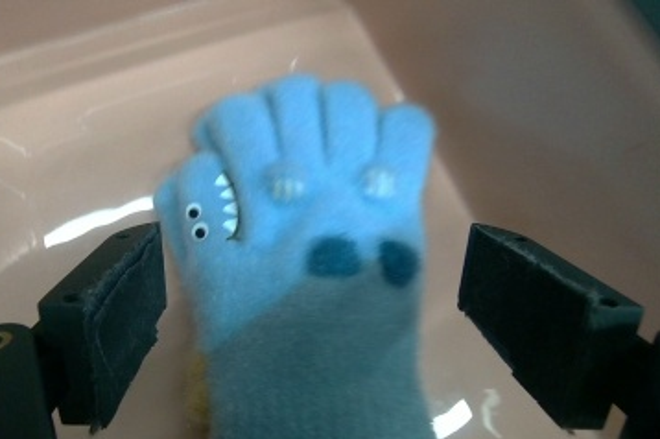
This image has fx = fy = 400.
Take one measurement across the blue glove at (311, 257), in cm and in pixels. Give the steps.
Actual size: about 7.6 cm
Edges: (174, 259), (423, 257)
Size in the image = sqrt((423 - 174)^2 + (259 - 257)^2) = 249 px
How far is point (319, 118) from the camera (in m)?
0.139
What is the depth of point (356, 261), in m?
0.111
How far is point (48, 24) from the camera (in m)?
0.143
